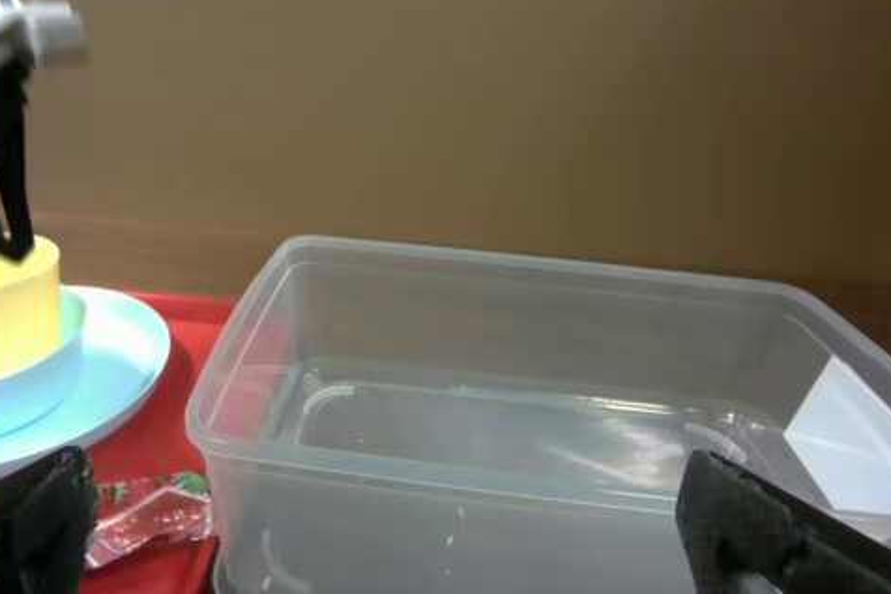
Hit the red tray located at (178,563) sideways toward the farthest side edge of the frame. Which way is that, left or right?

right

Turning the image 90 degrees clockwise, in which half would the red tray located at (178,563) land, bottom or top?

top

